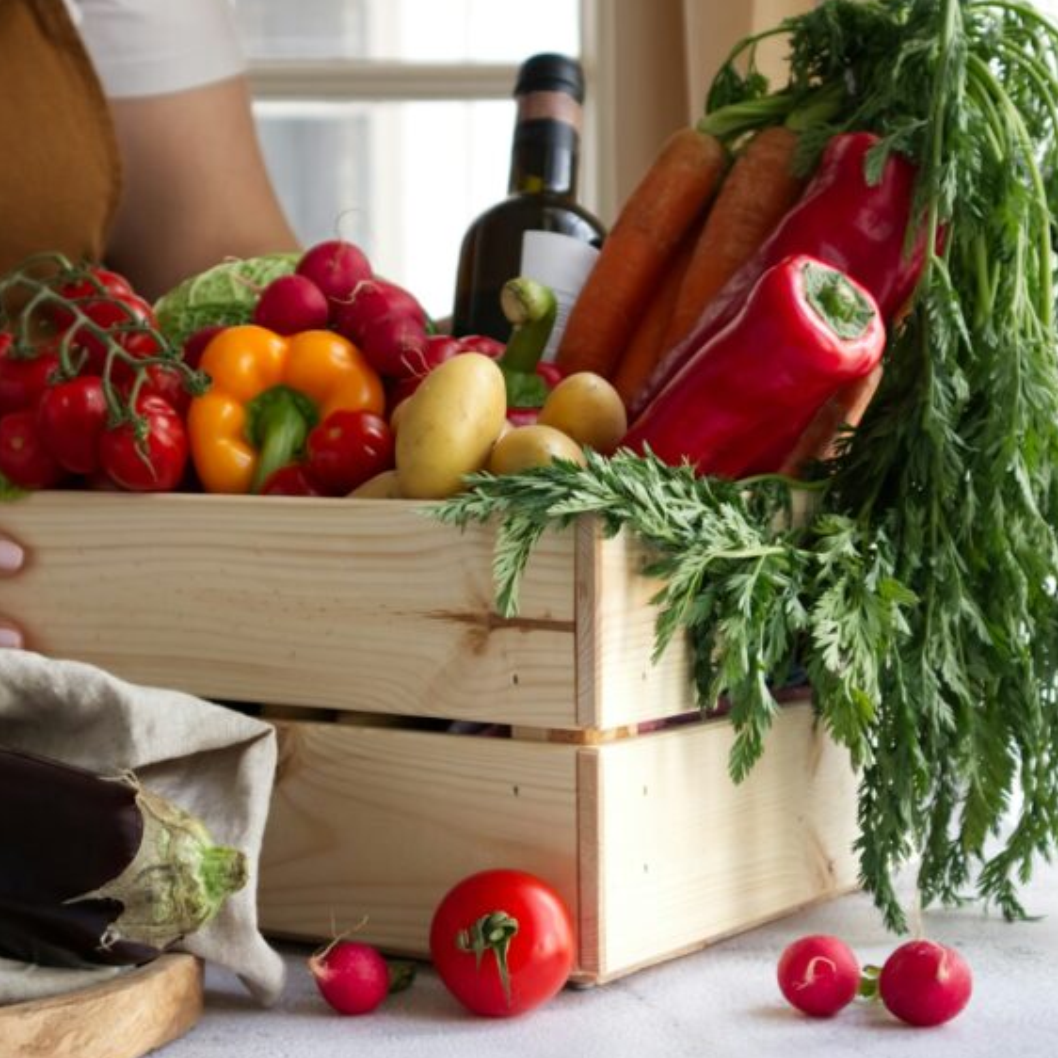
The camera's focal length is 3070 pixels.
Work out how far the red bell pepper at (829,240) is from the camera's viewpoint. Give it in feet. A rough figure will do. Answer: Roughly 4 ft
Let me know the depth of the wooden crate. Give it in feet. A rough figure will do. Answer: Roughly 4 ft
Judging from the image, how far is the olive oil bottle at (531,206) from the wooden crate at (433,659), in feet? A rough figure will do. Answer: Roughly 1 ft
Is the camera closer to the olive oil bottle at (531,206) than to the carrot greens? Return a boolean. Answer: False
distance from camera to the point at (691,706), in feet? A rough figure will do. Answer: Roughly 4 ft
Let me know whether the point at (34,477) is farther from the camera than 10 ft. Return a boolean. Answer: False
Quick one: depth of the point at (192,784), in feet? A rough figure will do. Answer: Roughly 4 ft
